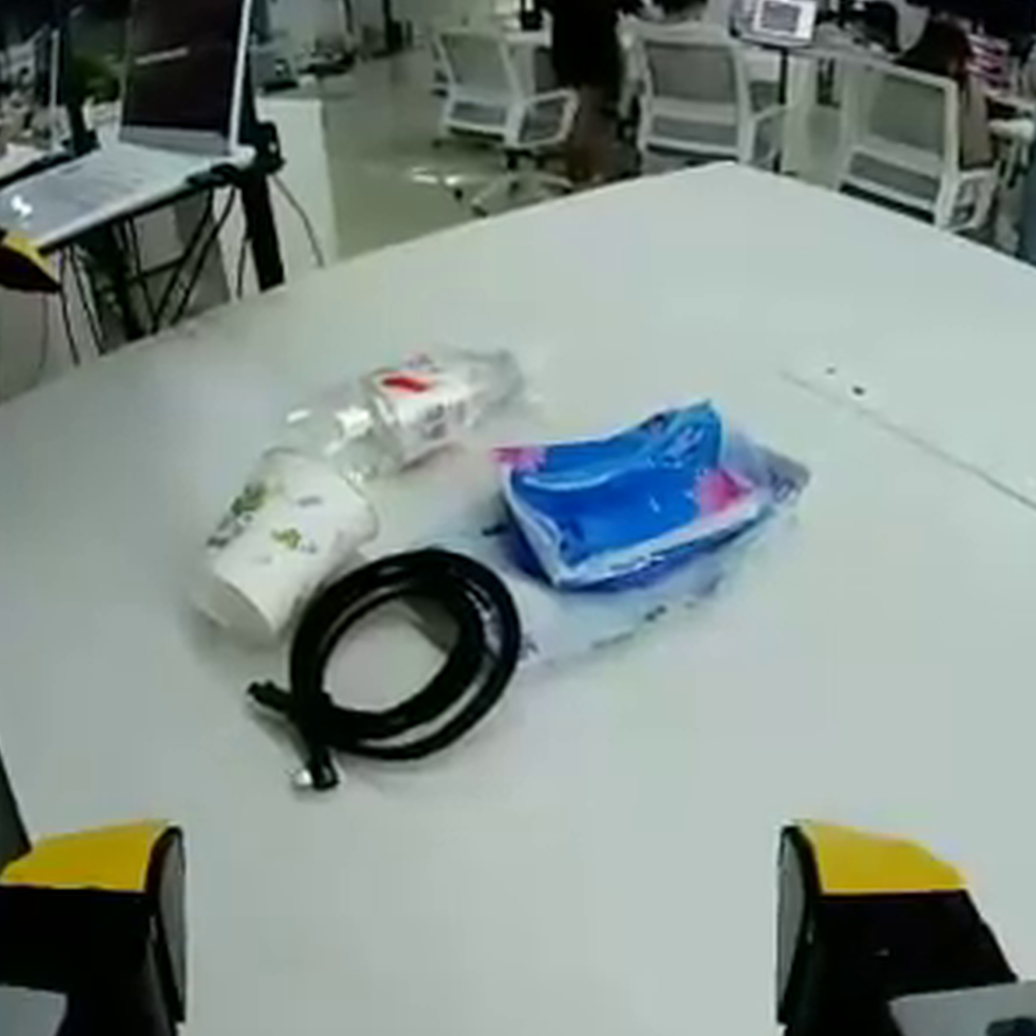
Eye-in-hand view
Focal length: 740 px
The true width of the paper cup at (299,516) is 6 centimetres.
The blue tissue pack at (617,509) lies at a distance from the paper cup at (299,516) of about 16 centimetres.
The physical length of the paper cup at (299,516) comes to roughly 9 centimetres.
